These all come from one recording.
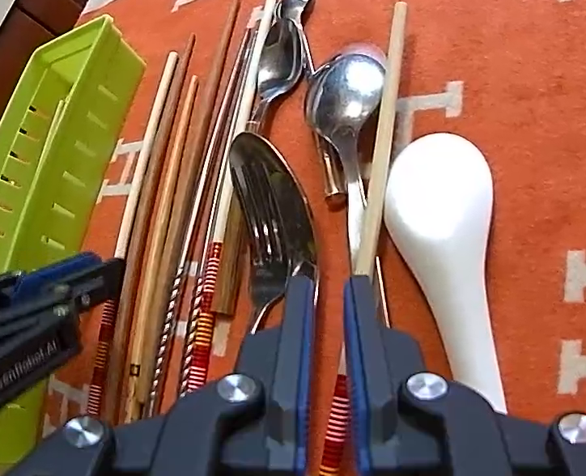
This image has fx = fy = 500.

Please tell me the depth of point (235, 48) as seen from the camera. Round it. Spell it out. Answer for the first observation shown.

twenty-seven centimetres

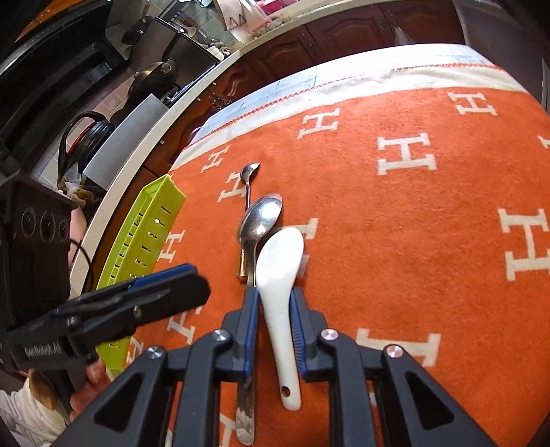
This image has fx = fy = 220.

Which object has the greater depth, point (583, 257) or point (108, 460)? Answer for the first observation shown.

point (583, 257)

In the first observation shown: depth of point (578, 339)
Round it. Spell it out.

thirteen centimetres

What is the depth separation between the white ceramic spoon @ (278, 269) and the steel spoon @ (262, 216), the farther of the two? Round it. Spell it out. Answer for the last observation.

five centimetres

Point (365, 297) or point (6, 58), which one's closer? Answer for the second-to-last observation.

point (365, 297)

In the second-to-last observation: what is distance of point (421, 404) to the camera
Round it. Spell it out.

eight centimetres

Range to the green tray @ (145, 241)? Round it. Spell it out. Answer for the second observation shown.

twenty-five centimetres

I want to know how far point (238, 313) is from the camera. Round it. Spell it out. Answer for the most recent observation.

nine centimetres

